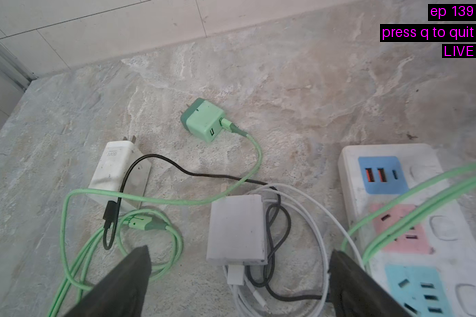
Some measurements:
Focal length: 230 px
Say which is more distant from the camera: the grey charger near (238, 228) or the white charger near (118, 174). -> The white charger.
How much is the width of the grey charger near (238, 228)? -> 50 millimetres.
